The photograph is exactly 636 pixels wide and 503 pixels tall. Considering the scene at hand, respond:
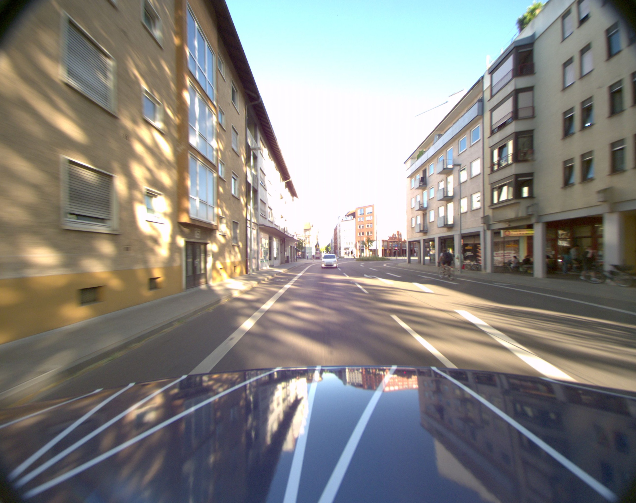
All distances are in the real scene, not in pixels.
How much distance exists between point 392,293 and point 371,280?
4244mm

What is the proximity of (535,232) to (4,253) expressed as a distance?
69.0 feet

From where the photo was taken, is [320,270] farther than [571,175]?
Yes

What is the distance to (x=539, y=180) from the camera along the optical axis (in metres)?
13.3

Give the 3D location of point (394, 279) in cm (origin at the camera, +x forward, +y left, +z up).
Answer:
(1394, -467, -160)

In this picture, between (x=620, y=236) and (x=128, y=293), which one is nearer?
(x=128, y=293)

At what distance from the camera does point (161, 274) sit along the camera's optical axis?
7332 millimetres

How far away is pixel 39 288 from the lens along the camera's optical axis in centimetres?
415

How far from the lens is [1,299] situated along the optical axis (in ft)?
12.0

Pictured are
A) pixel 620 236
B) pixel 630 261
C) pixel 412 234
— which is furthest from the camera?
pixel 412 234

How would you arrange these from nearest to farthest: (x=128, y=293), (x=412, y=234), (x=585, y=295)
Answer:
(x=128, y=293)
(x=585, y=295)
(x=412, y=234)

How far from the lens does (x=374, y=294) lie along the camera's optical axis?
29.2 ft

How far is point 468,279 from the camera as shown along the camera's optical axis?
15.0 m

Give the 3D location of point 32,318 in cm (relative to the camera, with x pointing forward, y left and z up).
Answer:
(404, 518, -117)

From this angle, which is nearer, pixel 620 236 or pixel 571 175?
pixel 620 236

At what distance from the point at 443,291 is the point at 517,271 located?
13095mm

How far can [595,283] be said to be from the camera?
10.6 metres

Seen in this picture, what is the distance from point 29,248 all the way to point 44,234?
0.35 m

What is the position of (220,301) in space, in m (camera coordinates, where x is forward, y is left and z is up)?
(7.72, 3.40, -1.63)

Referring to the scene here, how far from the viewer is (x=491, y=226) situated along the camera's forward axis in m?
17.3

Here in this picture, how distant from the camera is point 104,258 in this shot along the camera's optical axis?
5388mm

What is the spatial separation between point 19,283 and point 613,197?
64.1 ft

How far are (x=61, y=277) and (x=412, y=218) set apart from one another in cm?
3404
